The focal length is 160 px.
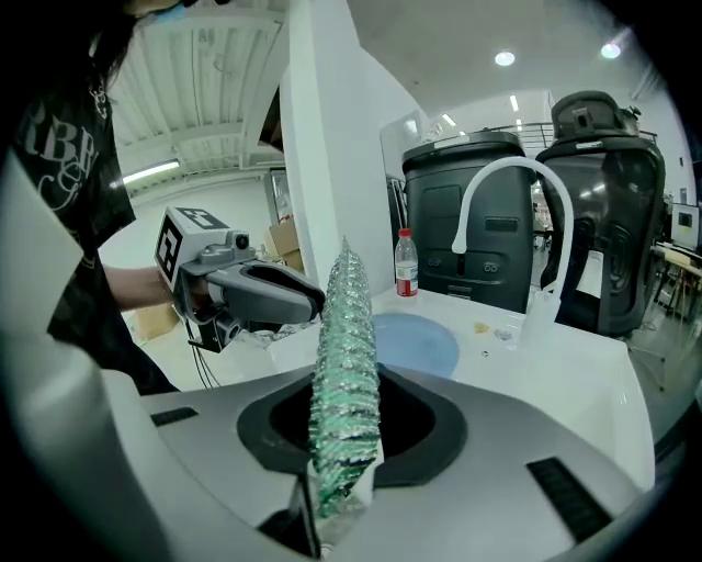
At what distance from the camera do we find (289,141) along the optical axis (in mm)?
1105

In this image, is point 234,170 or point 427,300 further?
point 234,170

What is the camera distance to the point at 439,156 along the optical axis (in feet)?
1.674

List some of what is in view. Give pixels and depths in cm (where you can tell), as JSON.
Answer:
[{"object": "red-capped bottle", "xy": [406, 265], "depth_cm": 44.8}, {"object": "plate", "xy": [417, 344], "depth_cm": 36.2}, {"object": "white arched faucet", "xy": [518, 163]}]

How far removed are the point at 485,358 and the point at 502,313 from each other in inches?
5.98

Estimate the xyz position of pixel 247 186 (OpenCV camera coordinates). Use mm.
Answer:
(-2318, -2077, 2929)

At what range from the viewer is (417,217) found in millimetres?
694

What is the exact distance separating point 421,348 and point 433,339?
1.49 inches

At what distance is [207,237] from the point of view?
0.450ft

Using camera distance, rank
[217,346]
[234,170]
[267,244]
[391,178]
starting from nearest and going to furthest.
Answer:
[217,346], [391,178], [267,244], [234,170]

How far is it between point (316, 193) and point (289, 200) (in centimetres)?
195.9

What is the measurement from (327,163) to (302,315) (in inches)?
18.18

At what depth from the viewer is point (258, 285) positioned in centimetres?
13.3

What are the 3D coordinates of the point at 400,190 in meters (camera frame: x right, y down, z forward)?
(0.318, -0.627, 1.029)

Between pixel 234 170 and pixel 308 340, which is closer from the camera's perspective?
pixel 308 340

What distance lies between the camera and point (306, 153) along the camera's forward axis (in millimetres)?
481

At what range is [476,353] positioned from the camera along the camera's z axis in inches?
11.33

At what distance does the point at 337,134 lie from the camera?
40.4 cm
